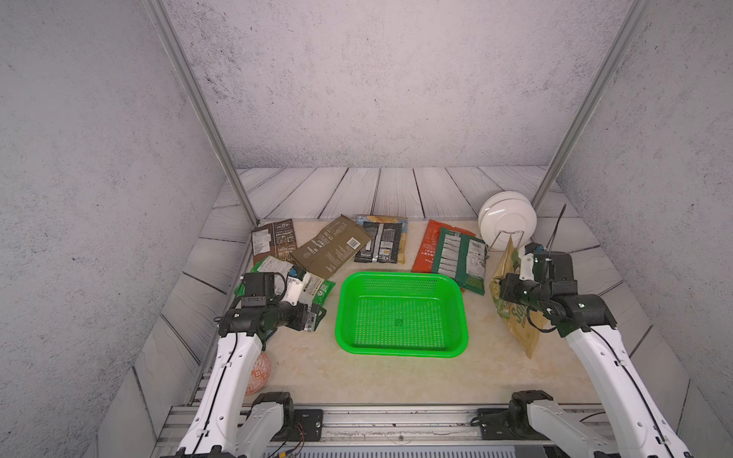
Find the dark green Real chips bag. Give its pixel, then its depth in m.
(460, 255), 1.084 m
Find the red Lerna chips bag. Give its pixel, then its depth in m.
(424, 262), 1.077 m
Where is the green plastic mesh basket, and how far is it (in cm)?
(403, 313), 95.0 cm
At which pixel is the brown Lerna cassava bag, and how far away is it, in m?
(324, 253), 1.088 m
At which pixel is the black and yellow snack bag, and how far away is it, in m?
(388, 233), 1.125 m
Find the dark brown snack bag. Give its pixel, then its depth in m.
(272, 238), 1.149 m
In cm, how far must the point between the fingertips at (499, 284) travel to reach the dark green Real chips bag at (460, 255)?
32.8
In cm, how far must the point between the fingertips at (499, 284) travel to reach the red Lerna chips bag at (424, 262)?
34.9
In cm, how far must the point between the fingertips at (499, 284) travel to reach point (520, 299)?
12.7
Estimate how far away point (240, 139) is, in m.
0.991
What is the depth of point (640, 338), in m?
0.746
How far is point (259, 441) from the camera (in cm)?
53.2
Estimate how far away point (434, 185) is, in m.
1.134
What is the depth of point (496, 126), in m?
0.958
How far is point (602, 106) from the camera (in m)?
0.860
